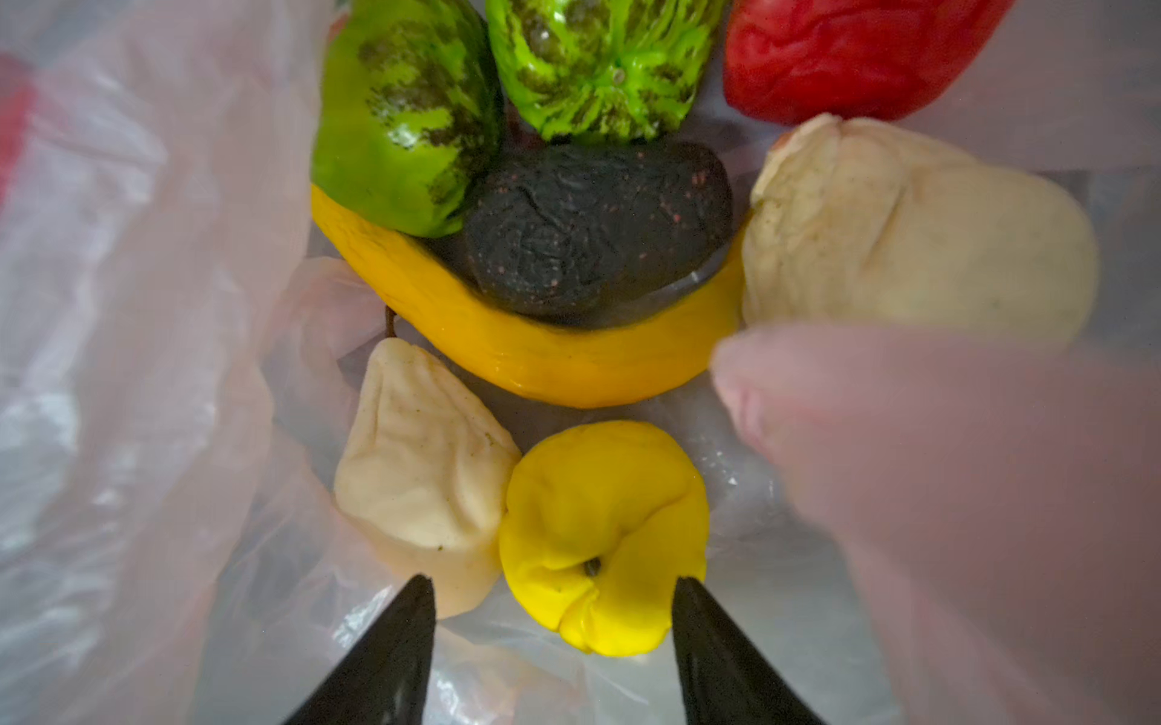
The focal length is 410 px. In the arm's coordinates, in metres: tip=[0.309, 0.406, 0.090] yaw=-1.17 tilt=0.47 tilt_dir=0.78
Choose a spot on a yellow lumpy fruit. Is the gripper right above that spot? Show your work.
Yellow lumpy fruit: pixel (602, 534)
Going straight down, the gripper lands at: (578, 548)
Error right in the picture ≈ 0.007 m
Error up in the picture ≈ 0.004 m
Picture right, in the arm's axes = (cos(yaw), sin(yaw)) = (cos(-1.17), sin(-1.17)) = (0.390, -0.921)
Picture up, in the arm's axes = (-sin(yaw), cos(yaw)) = (0.921, 0.390)
Move = error right × picture right + error up × picture up = 0.007 × (0.390, -0.921) + 0.004 × (0.921, 0.390) = (0.006, -0.005) m
New position = tip + move = (0.309, 0.406) + (0.006, -0.005) = (0.315, 0.401) m
Length of the move = √(0.006² + (-0.005)²) = 0.008 m
Lined up (within 0.02 m)? 0.008 < 0.02, so yes
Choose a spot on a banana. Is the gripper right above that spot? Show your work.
Banana: pixel (535, 351)
Going straight down, the gripper lands at: (578, 548)
Error right in the picture ≈ -0.019 m
Error up in the picture ≈ 0.053 m
Picture right, in the arm's axes = (cos(yaw), sin(yaw)) = (cos(-1.17), sin(-1.17)) = (0.390, -0.921)
Picture up, in the arm's axes = (-sin(yaw), cos(yaw)) = (0.921, 0.390)
Move = error right × picture right + error up × picture up = -0.019 × (0.390, -0.921) + 0.053 × (0.921, 0.390) = (0.041, 0.038) m
New position = tip + move = (0.309, 0.406) + (0.041, 0.038) = (0.350, 0.444) m
Length of the move = √(0.041² + 0.038²) = 0.056 m
Lined up (within 0.02 m)? 0.056 ≥ 0.02, so no
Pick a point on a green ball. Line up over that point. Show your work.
Green ball: pixel (602, 63)
Going straight down, the gripper lands at: (578, 548)
Error right in the picture ≈ 0.006 m
Error up in the picture ≈ 0.128 m
Picture right, in the arm's axes = (cos(yaw), sin(yaw)) = (cos(-1.17), sin(-1.17)) = (0.390, -0.921)
Picture up, in the arm's axes = (-sin(yaw), cos(yaw)) = (0.921, 0.390)
Move = error right × picture right + error up × picture up = 0.006 × (0.390, -0.921) + 0.128 × (0.921, 0.390) = (0.120, 0.044) m
New position = tip + move = (0.309, 0.406) + (0.120, 0.044) = (0.429, 0.450) m
Length of the move = √(0.120² + 0.044²) = 0.128 m
Lined up before moving (within 0.02 m)? 0.128 ≥ 0.02, so no
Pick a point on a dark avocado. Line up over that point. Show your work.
Dark avocado: pixel (597, 227)
Going straight down, the gripper lands at: (578, 548)
Error right in the picture ≈ 0.005 m
Error up in the picture ≈ 0.087 m
Picture right, in the arm's axes = (cos(yaw), sin(yaw)) = (cos(-1.17), sin(-1.17)) = (0.390, -0.921)
Picture up, in the arm's axes = (-sin(yaw), cos(yaw)) = (0.921, 0.390)
Move = error right × picture right + error up × picture up = 0.005 × (0.390, -0.921) + 0.087 × (0.921, 0.390) = (0.082, 0.029) m
New position = tip + move = (0.309, 0.406) + (0.082, 0.029) = (0.391, 0.435) m
Length of the move = √(0.082² + 0.029²) = 0.087 m
Lined up before moving (within 0.02 m)? 0.087 ≥ 0.02, so no
